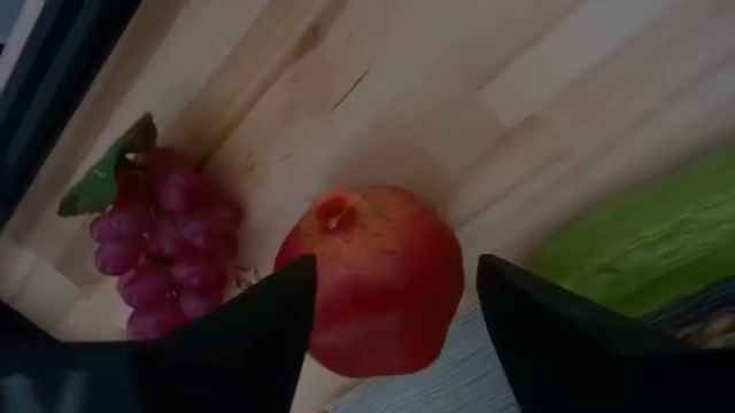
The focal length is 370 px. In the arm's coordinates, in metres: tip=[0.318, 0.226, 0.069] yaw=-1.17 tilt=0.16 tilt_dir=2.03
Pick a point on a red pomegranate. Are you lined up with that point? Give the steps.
Red pomegranate: at (373, 275)
Spot straight below the gripper: (407, 258)
Offset right in the picture ≈ -0.010 m
Offset up in the picture ≈ -0.004 m
Picture right, in the arm's axes = (cos(yaw), sin(yaw)) = (cos(-1.17), sin(-1.17)) = (0.390, -0.921)
Picture up, in the arm's axes = (-sin(yaw), cos(yaw)) = (0.921, 0.390)
Move = offset right * picture right + offset up * picture up = -0.010 * (0.390, -0.921) + (-0.004) * (0.921, 0.390) = (-0.008, 0.008) m
New position = tip + move = (0.318, 0.226) + (-0.008, 0.008) = (0.310, 0.234) m
Length of the move = sqrt((-0.008)^2 + 0.008^2) = 0.011 m
Lined up (within 0.02 m)? 0.011 < 0.02, so yes
